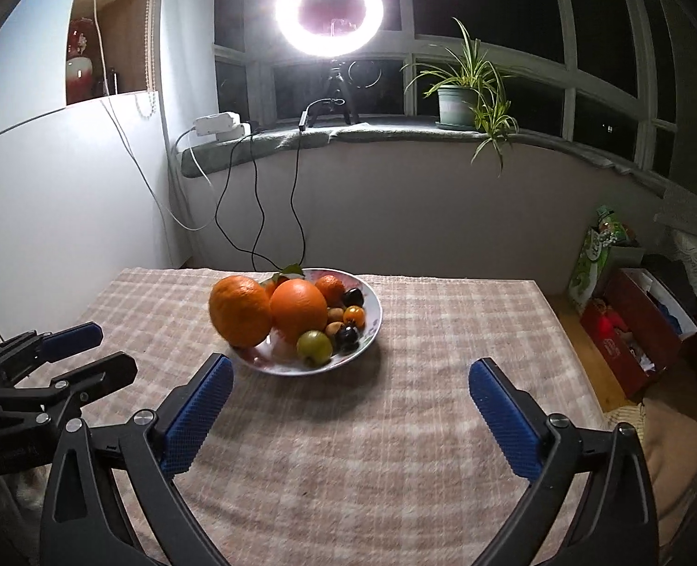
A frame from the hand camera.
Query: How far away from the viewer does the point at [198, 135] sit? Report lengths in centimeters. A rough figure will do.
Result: 61
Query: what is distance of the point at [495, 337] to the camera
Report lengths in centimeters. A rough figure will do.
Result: 31
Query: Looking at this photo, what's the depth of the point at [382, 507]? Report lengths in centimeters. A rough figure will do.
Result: 17
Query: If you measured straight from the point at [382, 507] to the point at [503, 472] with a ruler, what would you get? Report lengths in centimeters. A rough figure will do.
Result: 10
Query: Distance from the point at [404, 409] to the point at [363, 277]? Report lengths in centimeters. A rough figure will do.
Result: 23
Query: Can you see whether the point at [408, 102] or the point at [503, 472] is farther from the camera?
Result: point at [408, 102]
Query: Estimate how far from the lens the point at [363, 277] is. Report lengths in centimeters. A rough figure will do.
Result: 43
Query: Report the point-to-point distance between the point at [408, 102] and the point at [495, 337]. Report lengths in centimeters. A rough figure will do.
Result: 121
